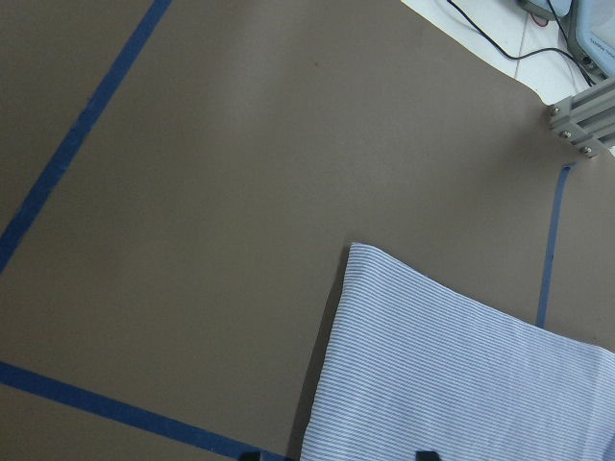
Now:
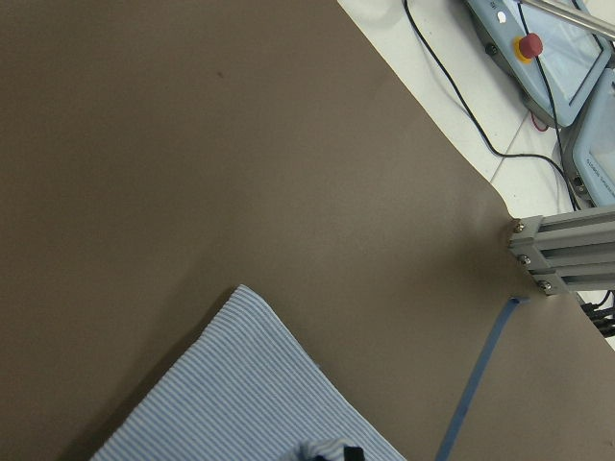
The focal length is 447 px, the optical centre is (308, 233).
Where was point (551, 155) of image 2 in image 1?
[557, 44]
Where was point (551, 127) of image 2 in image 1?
[551, 20]
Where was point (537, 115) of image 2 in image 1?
[536, 14]
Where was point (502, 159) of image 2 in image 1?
[517, 62]
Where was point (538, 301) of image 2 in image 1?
[584, 163]
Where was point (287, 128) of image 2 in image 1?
[371, 87]
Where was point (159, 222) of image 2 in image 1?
[318, 177]
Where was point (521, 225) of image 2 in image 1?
[556, 108]
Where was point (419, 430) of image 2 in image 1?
[524, 276]
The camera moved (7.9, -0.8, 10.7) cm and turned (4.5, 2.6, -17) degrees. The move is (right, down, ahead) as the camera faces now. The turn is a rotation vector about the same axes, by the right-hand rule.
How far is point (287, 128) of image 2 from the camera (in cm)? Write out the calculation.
Same point in image 1: (371, 87)
Lens distortion: small
Without the rotation = (371, 87) rotated by (-4.5, -2.6, 17) degrees = (383, 146)
Parallax in x = 383 - 287 = 96 px
Pixels from centre = 383 - 308 = 75 px
Depth = (focal length × move right - pixels from centre × move ahead) / parallax = (447 × 7.9 - 75 × 10.7) / 96 = (3531.3 - 802.5) / 96 = 2728.8 / 96 = 28.4 cm
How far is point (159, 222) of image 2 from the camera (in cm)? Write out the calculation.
Same point in image 1: (318, 177)
Lens distortion: small
Without the rotation = (318, 177) rotated by (-4.5, -2.6, 17) degrees = (309, 214)
Parallax in x = 309 - 159 = 150 px
Pixels from centre = 309 - 308 = 1 px
Depth = (focal length × move right - pixels from centre × move ahead) / parallax = (447 × 7.9 - 1 × 10.7) / 150 = (3531.3 - 10.7) / 150 = 3520.6 / 150 = 23.5 cm
